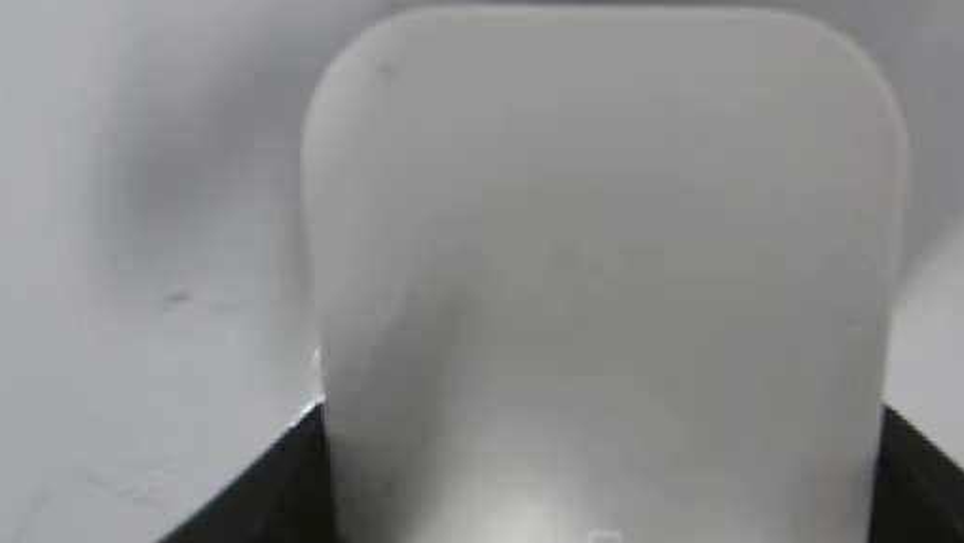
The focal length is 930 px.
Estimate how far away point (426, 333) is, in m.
0.10
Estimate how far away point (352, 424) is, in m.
0.10
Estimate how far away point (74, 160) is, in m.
0.14
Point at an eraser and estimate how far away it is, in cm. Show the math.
Position in the image: (604, 319)
Endpoints: (323, 380), (881, 380)
Apparent size = 881 − 323 = 558 px
Physical size ≈ 6.0 cm
Depth = focal length × physical size / apparent size = 930 × 6.0 / 558 = 10.0 cm
